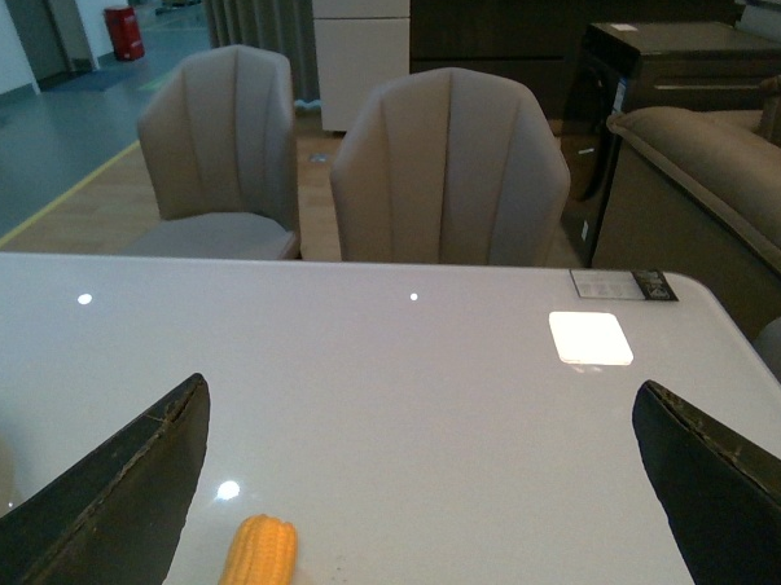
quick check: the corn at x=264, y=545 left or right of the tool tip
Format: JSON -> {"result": "left"}
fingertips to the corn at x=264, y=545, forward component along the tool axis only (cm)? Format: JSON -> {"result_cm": 15.2}
